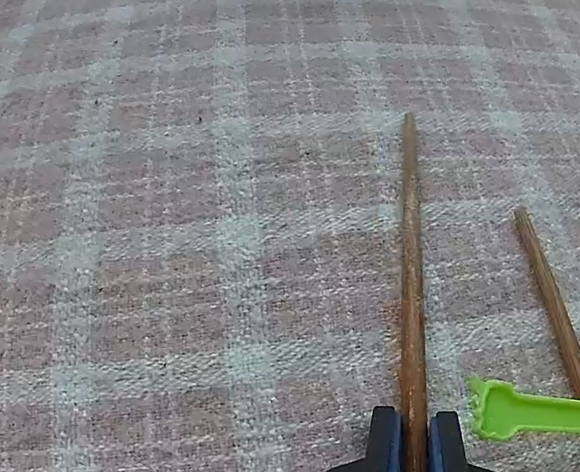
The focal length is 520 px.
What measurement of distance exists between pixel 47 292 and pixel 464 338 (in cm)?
11.9

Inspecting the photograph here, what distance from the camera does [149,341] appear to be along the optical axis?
13.3cm

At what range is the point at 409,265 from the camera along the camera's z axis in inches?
5.70

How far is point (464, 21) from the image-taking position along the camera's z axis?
211 mm

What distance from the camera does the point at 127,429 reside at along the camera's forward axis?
12.1 cm

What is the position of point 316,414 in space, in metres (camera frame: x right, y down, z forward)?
(0.006, 0.044, 0.124)

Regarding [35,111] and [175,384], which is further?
[35,111]

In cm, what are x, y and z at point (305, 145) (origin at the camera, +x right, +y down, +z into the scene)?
(0.4, -2.9, 16.8)

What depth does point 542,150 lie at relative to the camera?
172 mm

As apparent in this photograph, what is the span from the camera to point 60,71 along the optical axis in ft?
0.614

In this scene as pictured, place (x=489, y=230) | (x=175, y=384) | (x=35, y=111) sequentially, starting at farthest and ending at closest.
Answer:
(x=35, y=111), (x=489, y=230), (x=175, y=384)

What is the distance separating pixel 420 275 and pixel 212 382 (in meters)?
0.064

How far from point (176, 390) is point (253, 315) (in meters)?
0.029

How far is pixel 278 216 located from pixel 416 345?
5.4 cm

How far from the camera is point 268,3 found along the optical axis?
210mm

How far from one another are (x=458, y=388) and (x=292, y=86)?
0.116 m

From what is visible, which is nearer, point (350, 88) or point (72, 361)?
point (72, 361)

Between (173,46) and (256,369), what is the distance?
13.1 cm

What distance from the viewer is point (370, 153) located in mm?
167

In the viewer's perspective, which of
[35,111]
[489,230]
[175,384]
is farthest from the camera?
[35,111]

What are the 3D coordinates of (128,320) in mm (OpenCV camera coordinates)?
(-44, 21, 136)

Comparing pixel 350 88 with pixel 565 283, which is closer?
pixel 565 283

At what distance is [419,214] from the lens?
155 mm
